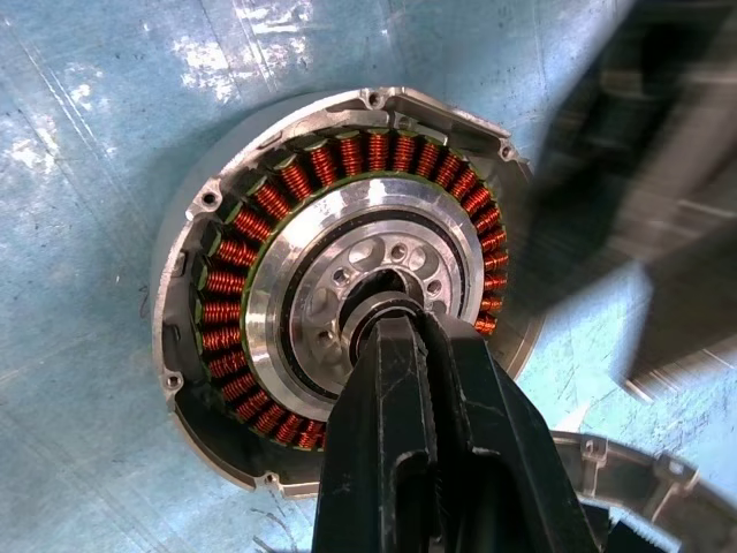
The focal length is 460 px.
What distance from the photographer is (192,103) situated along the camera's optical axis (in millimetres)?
96

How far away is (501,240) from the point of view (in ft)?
0.394

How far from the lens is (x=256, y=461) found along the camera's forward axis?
0.350 feet

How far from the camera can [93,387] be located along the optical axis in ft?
0.348

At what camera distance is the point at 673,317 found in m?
0.093

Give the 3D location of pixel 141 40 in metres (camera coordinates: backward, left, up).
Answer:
(-0.088, 0.044, 0.046)

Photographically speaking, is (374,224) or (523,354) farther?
(523,354)

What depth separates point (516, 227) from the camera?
0.126 metres

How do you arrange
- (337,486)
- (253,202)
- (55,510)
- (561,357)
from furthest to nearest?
(561,357)
(55,510)
(253,202)
(337,486)

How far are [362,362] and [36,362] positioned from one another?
0.242 ft

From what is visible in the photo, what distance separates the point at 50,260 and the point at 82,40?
4.4cm

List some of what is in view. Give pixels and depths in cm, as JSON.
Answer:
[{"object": "motor housing", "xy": [232, 289], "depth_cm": 9.3}]

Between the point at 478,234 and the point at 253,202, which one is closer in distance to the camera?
the point at 253,202

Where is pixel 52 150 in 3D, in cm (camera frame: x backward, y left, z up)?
(-8.8, 6.1, 2.5)

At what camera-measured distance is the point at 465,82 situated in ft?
0.409

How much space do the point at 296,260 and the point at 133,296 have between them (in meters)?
0.040

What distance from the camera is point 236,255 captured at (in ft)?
0.298

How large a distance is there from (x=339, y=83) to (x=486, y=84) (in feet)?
0.150
